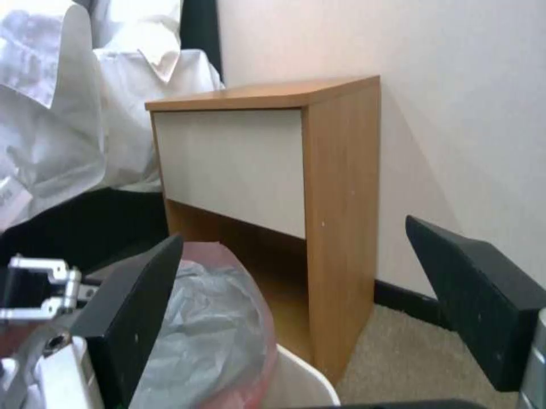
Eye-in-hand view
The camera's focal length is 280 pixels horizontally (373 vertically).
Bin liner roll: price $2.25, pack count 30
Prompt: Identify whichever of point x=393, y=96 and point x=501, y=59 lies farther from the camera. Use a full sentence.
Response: Checking point x=393, y=96 against point x=501, y=59, the farther from the camera turns out to be point x=393, y=96.

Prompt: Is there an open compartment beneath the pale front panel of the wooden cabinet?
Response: Yes, there is.

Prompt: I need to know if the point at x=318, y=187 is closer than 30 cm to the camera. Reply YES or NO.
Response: NO.

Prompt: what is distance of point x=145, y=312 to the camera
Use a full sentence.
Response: From where the picture was taken, point x=145, y=312 is about 9.3 cm away.

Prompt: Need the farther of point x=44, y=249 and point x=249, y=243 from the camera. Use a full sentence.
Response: Of point x=44, y=249 and point x=249, y=243, the more distant from the viewpoint is point x=249, y=243.

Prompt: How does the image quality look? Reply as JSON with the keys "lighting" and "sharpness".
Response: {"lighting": "bright", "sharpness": "slightly soft"}

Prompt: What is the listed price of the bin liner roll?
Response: The bin liner roll is priced at $2.25.

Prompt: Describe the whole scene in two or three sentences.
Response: A small wooden cabinet with a pale front panel stands against a plain light wall, with rumpled white fabric to its left. In front of it is a white bin with a plastic liner, and a speckled floor shows at the right. Dark gripper fingers reach in from both sides of the view.

